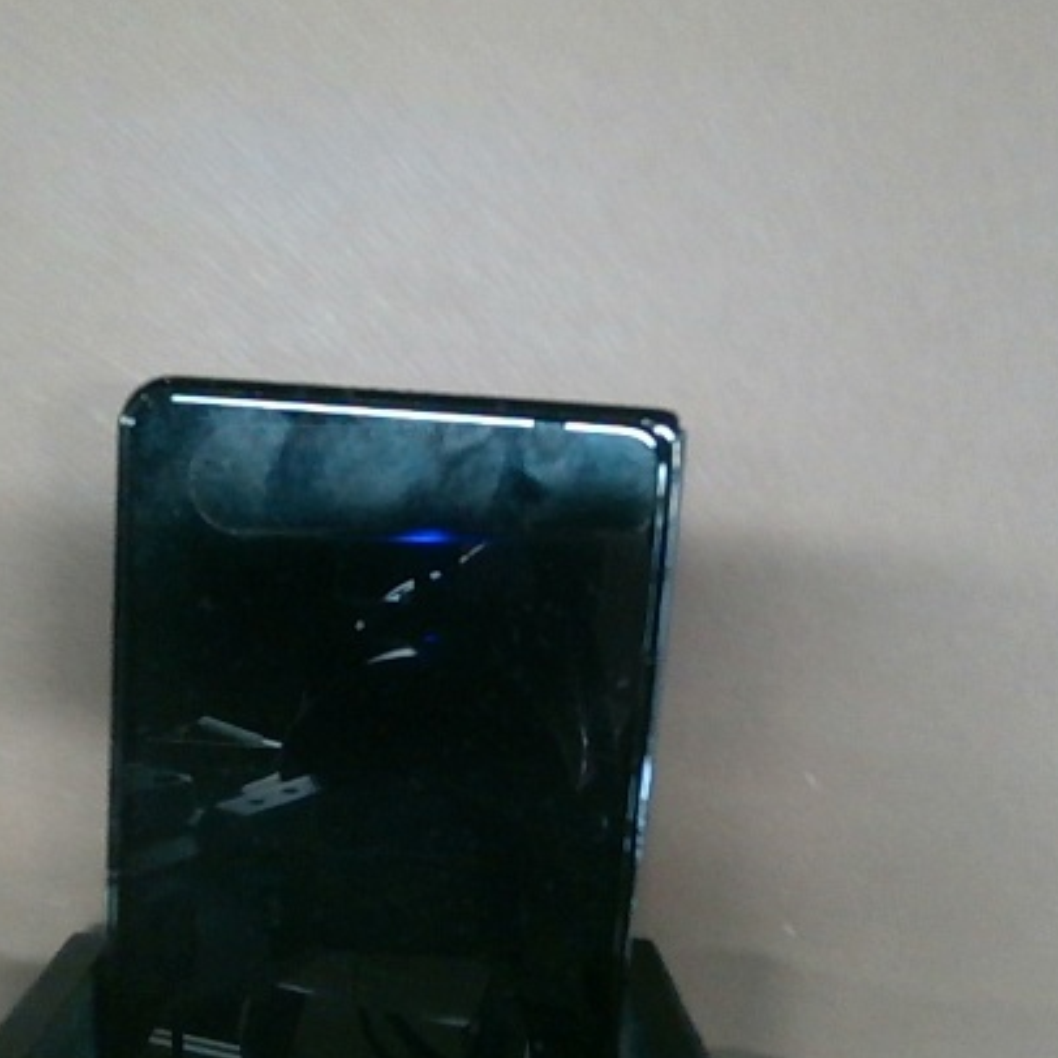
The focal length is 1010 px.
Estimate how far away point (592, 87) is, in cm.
13.1
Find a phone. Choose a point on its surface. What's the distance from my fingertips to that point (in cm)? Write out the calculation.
Where the fingertips would meet: at (370, 978), depth: about 16.4 cm
Phone: at (392, 600), depth: about 12.5 cm
Forward = object depth - fingertip depth = 12.5 - 16.4 = -3.9 cm
Right of the fingertips: about 0.5 cm
Down from the fingertips: about -6.1 cm
Total distance = sqrt(forward^2 + right^2 + down^2) = sqrt((-3.9)^2 + 0.5^2 + (-6.1)^2) = 7.3 cm
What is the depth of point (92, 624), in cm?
14.3
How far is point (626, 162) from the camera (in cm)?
13.2
